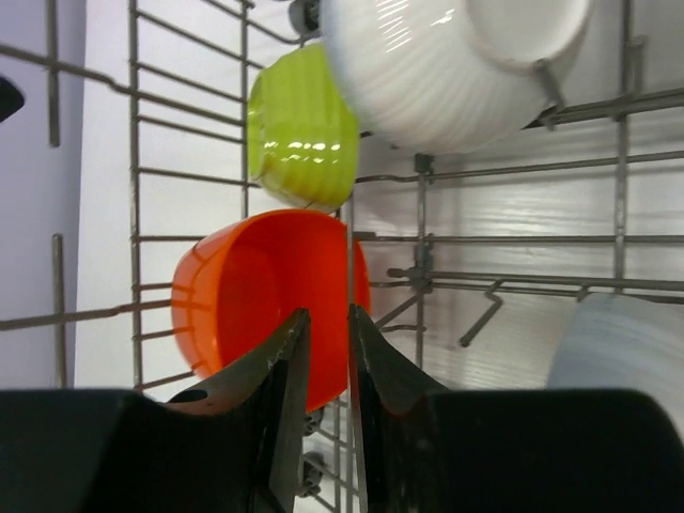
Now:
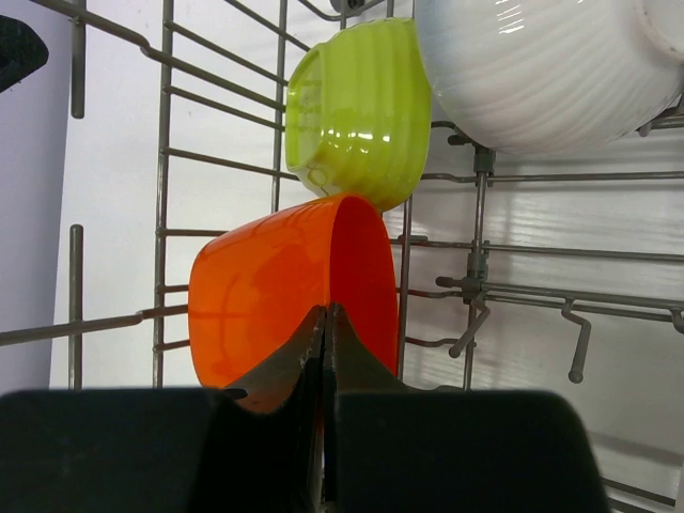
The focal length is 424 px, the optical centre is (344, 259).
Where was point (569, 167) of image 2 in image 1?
[502, 162]
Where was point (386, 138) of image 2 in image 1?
[319, 148]
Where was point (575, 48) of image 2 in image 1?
[433, 63]
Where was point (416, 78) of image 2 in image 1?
hidden
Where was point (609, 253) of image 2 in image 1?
[539, 239]
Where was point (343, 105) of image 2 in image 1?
[281, 121]
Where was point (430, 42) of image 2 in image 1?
[333, 65]
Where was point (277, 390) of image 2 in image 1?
on the gripper
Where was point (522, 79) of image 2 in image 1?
[400, 91]
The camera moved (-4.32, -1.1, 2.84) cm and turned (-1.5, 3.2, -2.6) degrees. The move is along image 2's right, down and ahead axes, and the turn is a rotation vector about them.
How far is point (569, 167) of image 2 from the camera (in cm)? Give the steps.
Same point in image 1: (502, 162)
Lens distortion: small
With the camera's turn undone = (502, 162) rotated by (1.5, -3.2, 2.6) degrees = (481, 159)
Parallax in x = 481 − 569 = -88 px
Pixels from centre = 481 − 344 = 137 px
Depth = (focal length × move right − pixels from centre × move ahead) ÷ parallax = (424 × (-4.32) − 137 × 2.84) ÷ (-88) = (-1831.68 − 389.08) ÷ (-88) = -2220.76 ÷ (-88) = 25.2 cm
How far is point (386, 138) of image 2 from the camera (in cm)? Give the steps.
Same point in image 1: (319, 148)
Lens distortion: small
With the camera's turn undone = (319, 148) rotated by (1.5, -3.2, 2.6) degrees = (300, 134)
Parallax in x = 300 − 386 = -86 px
Pixels from centre = 300 − 344 = -44 px
Depth = (focal length × move right − pixels from centre × move ahead) ÷ parallax = (424 × (-4.32) − (-44) × 2.84) ÷ (-86) = (-1831.68 − (-124.96)) ÷ (-86) = -1706.72 ÷ (-86) = 19.8 cm
